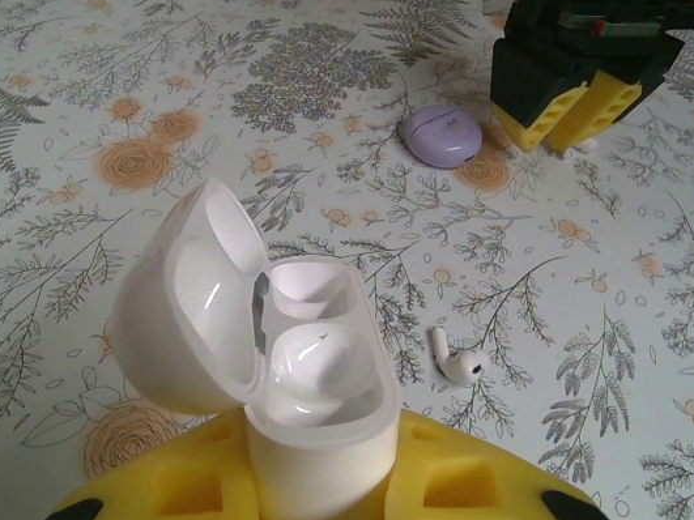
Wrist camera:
width of the purple disc? Close to 47 mm.
Of the two, the earbud and the case, which is closest to the camera? the case
